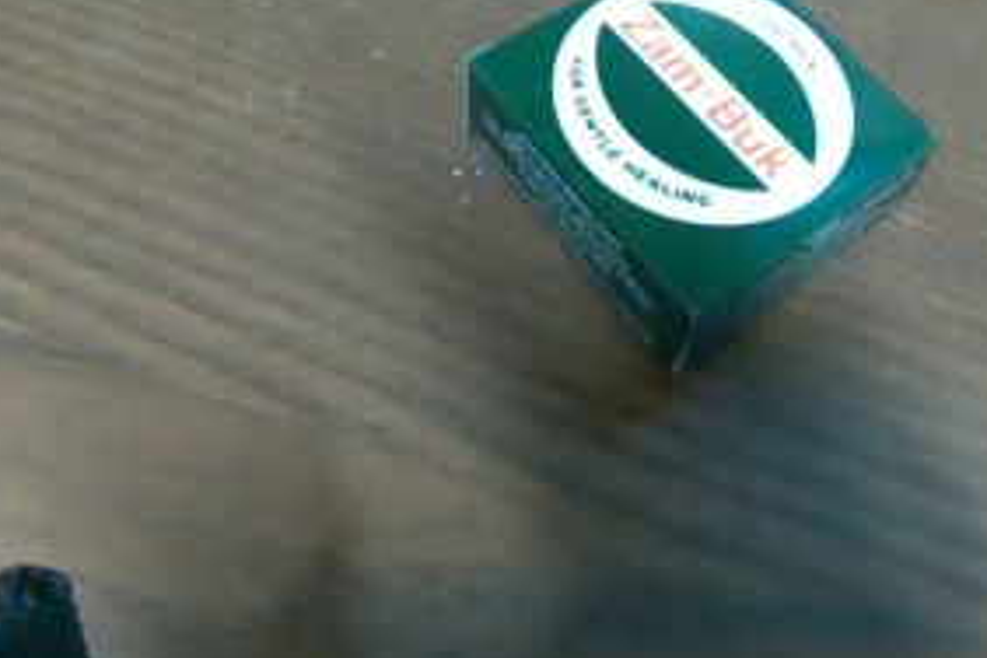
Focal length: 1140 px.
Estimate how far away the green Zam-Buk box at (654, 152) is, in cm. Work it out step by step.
Actual size ≈ 6.6 cm
Endpoints: (557, 236), (813, 18)
Size in pixels = √((813 − 557)² + (236 − 18)²) = 336 px
Distance from the camera = focal length × actual size / size in pixels = 1140 × 6.6 / 336 = 22.4 cm
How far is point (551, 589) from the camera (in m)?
0.19
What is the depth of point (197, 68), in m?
0.23
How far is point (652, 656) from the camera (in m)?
0.18
